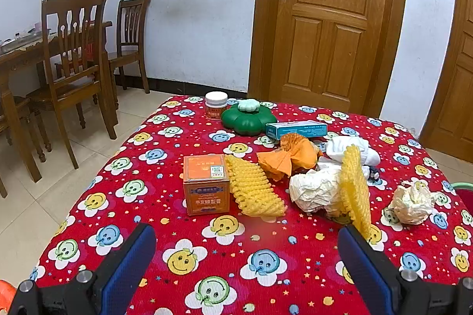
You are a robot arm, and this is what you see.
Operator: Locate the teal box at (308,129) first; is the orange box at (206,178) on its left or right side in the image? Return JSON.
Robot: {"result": "left"}
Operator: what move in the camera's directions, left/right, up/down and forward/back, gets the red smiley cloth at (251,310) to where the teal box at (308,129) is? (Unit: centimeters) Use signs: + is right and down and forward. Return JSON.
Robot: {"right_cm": 9.0, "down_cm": -16.7, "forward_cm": 19.8}
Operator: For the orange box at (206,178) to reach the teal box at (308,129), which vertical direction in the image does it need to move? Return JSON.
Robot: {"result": "up"}
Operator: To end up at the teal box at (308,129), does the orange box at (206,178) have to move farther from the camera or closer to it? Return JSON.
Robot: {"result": "farther"}
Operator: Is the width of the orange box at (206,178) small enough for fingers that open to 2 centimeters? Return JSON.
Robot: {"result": false}
